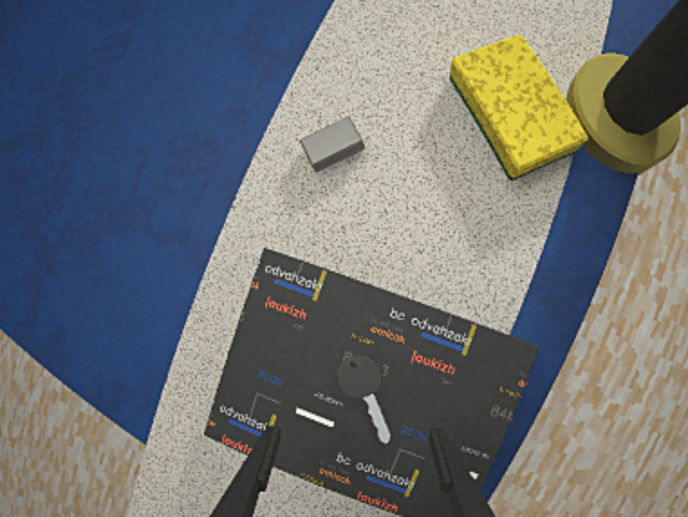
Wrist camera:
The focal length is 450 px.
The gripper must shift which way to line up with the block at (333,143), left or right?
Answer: The block at (333,143)? left.
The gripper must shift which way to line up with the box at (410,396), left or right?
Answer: The box at (410,396)? right.
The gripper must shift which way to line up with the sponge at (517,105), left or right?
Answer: The sponge at (517,105)? right.
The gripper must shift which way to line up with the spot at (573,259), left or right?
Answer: The spot at (573,259)? right.
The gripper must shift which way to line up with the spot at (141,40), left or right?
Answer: The spot at (141,40)? left.
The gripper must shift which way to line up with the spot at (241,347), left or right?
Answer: The spot at (241,347)? left.
